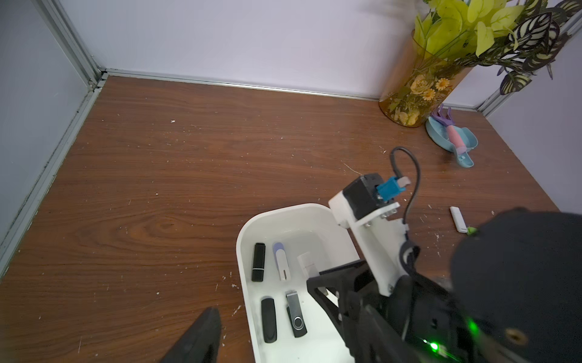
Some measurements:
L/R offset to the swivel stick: 0.7 centimetres to the right
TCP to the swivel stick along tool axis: 12.4 centimetres
